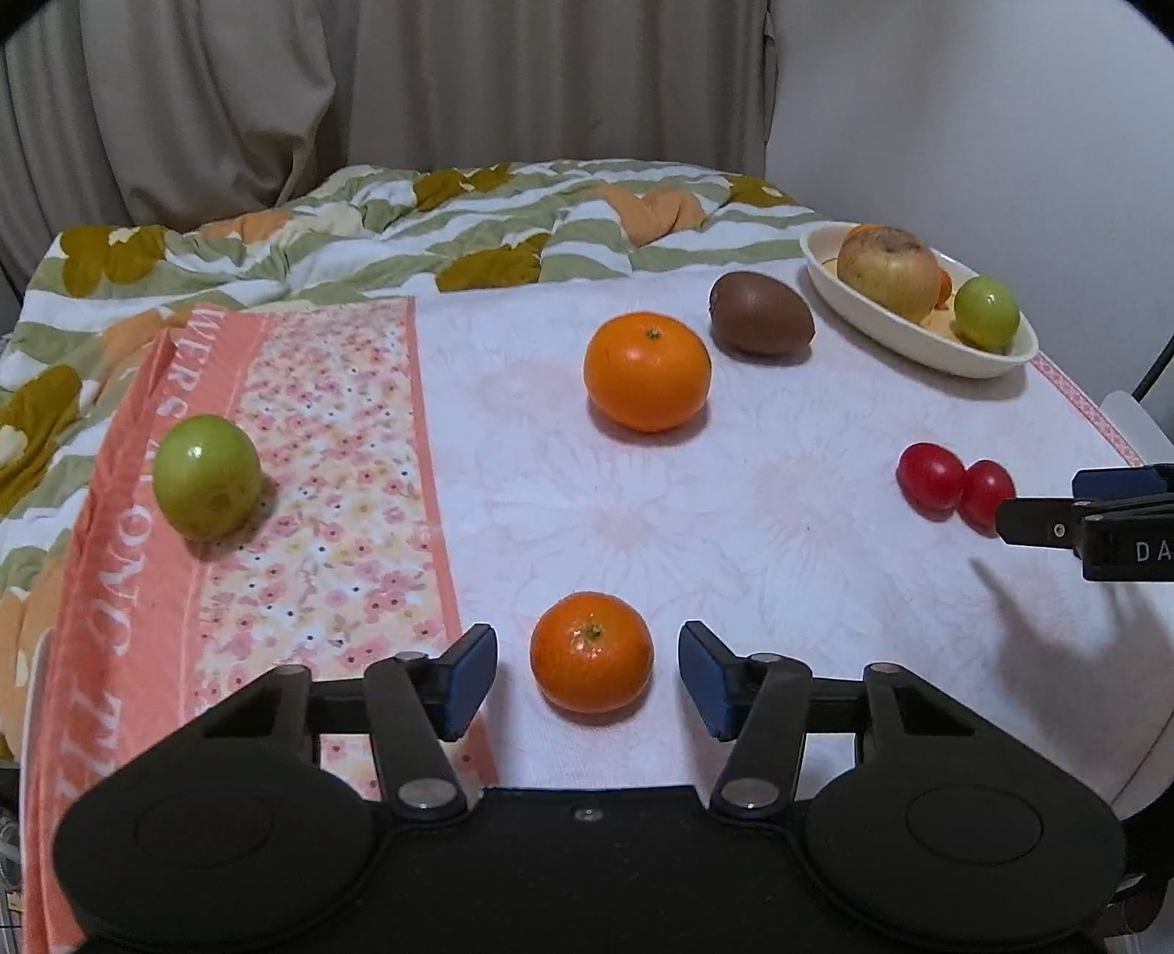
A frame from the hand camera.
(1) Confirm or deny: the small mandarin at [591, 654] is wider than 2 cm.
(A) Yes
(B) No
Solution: A
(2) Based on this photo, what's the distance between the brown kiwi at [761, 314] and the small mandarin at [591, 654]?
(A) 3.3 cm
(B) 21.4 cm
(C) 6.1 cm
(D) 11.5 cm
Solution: B
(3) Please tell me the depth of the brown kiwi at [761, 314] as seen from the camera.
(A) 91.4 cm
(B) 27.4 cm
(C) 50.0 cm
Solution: B
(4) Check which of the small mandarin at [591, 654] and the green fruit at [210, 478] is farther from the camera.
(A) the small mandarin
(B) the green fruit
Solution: B
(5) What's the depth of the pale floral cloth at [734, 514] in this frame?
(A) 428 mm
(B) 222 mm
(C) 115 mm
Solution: B
